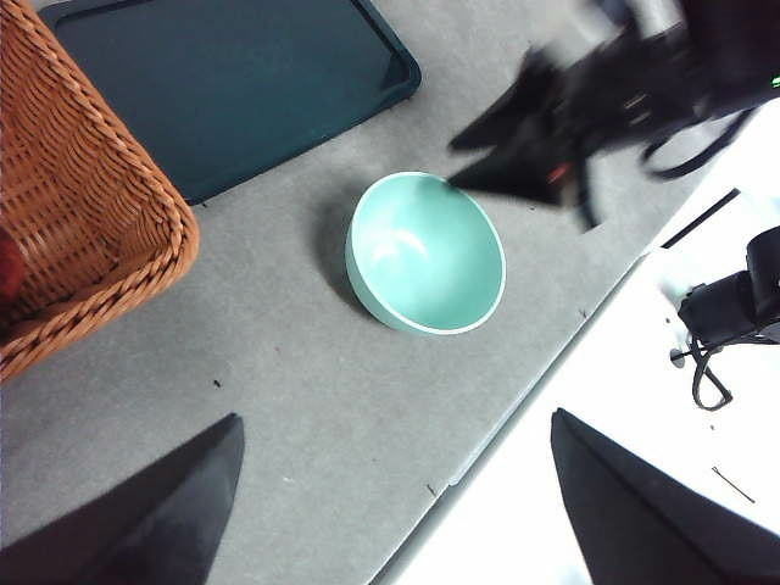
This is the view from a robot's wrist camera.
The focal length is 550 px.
Would the bowl @ (x=427, y=265) come within reach after the fingertips travel 400mm straight toward it?
Answer: yes
To place the bowl @ (x=427, y=265) at the wicker basket @ (x=104, y=230), which direction across the image would it travel, left or right?
Answer: left
